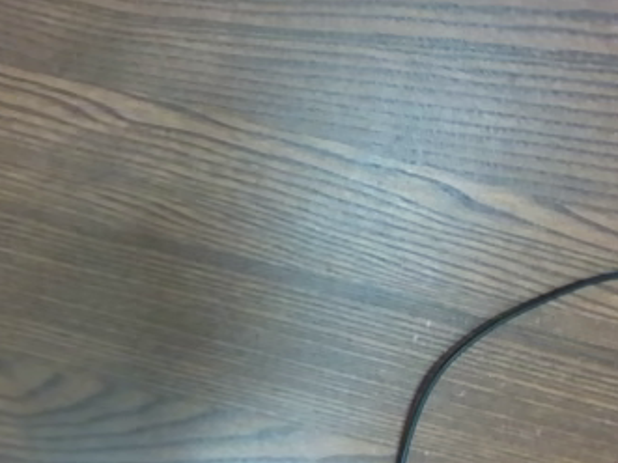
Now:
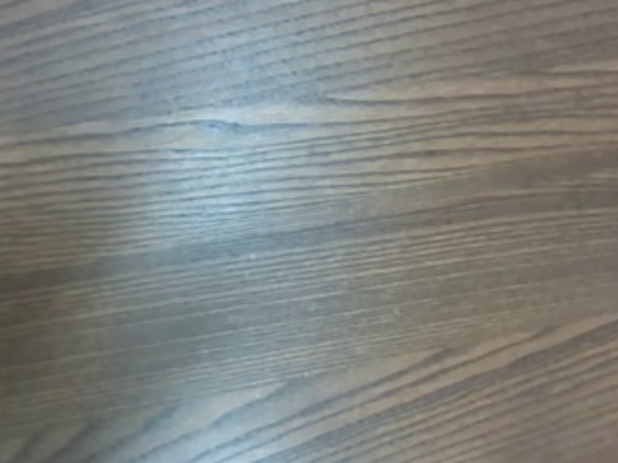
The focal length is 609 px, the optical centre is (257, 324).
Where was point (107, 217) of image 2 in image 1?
[315, 233]
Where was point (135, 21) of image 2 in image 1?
[420, 70]
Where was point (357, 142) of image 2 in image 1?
[573, 260]
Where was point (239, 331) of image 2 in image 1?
[384, 386]
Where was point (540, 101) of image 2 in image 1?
out of view
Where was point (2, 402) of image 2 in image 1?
[148, 356]
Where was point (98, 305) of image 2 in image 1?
[270, 307]
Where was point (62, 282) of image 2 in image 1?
[249, 273]
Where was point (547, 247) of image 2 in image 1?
out of view
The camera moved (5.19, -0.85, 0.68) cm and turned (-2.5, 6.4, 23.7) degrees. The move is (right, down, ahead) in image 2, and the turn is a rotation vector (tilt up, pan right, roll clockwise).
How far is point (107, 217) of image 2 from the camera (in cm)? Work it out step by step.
Same point in image 1: (315, 233)
Lens distortion: small
Corrected for the turn = (315, 233) rotated by (2.5, -6.4, -23.7) degrees = (202, 205)
Disparity in x = 202 - 107 = 95 px
Pixels from centre = 202 - 257 = -55 px
Depth = (focal length * move right - pixels from centre * move ahead) / disparity = (609 * 5.19 - (-55) * 0.68) / 95 = (3160.71 - (-37.4)) / 95 = 3198.11 / 95 = 33.7 cm
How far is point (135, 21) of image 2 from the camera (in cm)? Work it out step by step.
Same point in image 1: (420, 70)
Lens distortion: small
Corrected for the turn = (420, 70) rotated by (2.5, -6.4, -23.7) degrees = (232, 12)
Disparity in x = 232 - 135 = 97 px
Pixels from centre = 232 - 257 = -25 px
Depth = (focal length * move right - pixels from centre * move ahead) / disparity = (609 * 5.19 - (-25) * 0.68) / 97 = (3160.71 - (-17)) / 97 = 3177.71 / 97 = 32.8 cm
